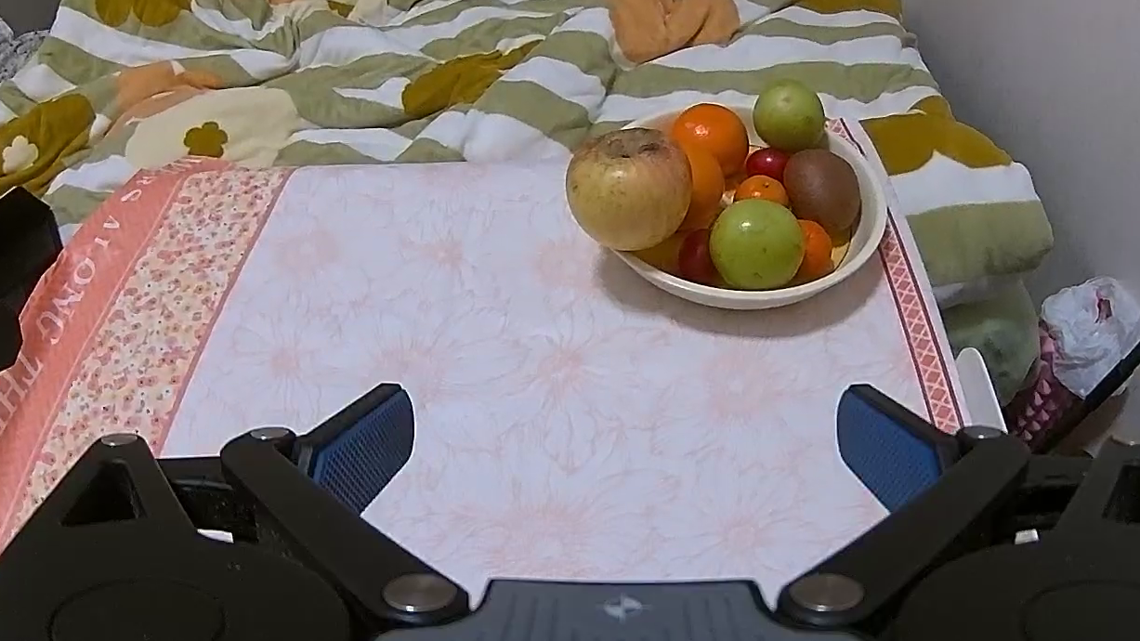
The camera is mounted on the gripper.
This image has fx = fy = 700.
1. Which way should a virtual pan shift the view, left or right, so that the kiwi drifts toward the centre?
right
2. Suppose the right side of the image were blacked out. Would the kiwi be hidden?
yes
